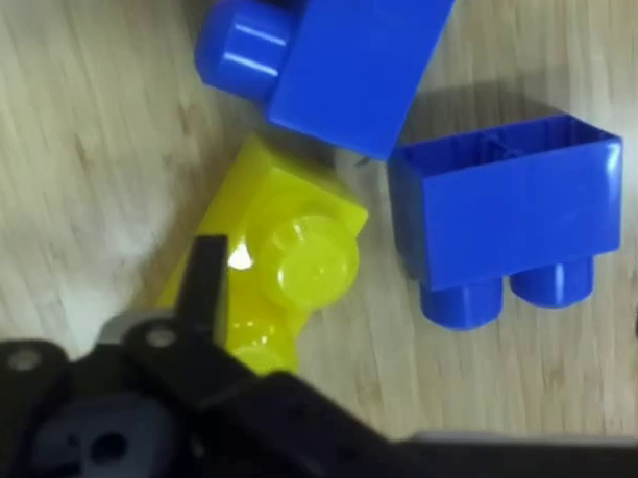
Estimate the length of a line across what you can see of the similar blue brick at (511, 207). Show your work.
True size ~ 5.7 cm
Edges: (496, 128), (531, 303)
Apparent size = sqrt((531 - 496)**2 + (303 - 128)**2) = 178 px
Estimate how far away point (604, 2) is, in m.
0.243
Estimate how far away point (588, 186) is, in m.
0.223
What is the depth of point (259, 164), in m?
0.210
